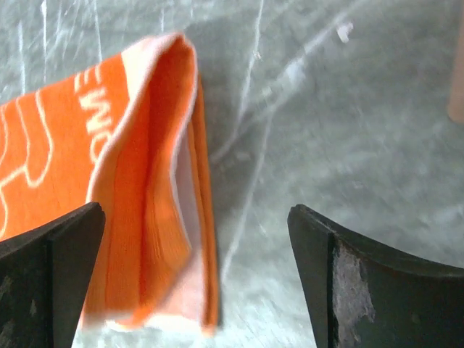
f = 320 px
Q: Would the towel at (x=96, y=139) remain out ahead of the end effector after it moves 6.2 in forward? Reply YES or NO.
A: NO
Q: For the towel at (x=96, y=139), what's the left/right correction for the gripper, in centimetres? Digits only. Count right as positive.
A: -7.4
